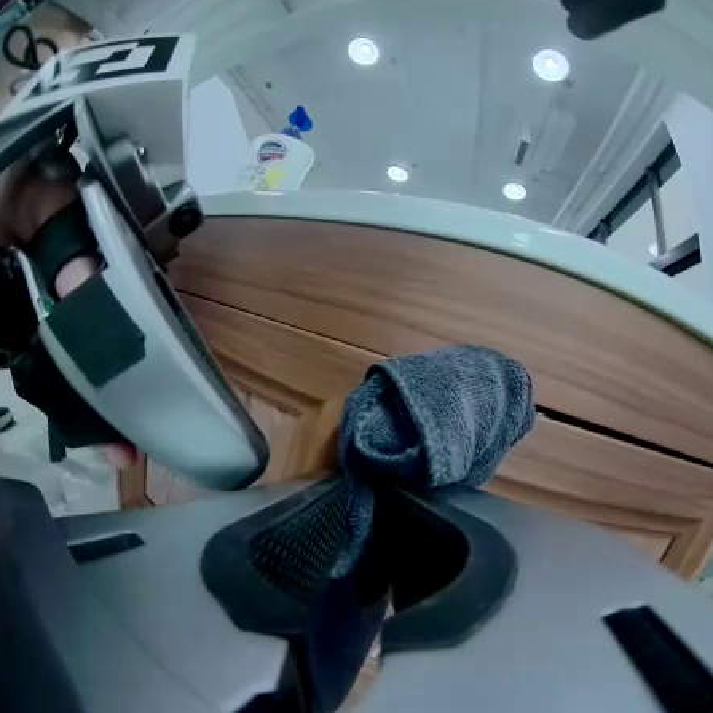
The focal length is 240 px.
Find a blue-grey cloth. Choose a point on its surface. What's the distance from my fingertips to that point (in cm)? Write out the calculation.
Where the fingertips would meet: at (354, 469), depth: about 10.7 cm
Blue-grey cloth: at (434, 418), depth: about 8.1 cm
Ahead = object depth - fingertip depth = 8.1 - 10.7 = -2.6 cm
Right of the fingertips: about 3.0 cm
Down from the fingertips: about -3.1 cm
Total distance = sqrt(ahead^2 + right^2 + down^2) = sqrt((-2.6)^2 + 3.0^2 + (-3.1)^2) = 5.0 cm
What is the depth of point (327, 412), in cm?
13.1
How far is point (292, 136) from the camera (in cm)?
25.3
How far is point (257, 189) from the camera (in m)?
0.245
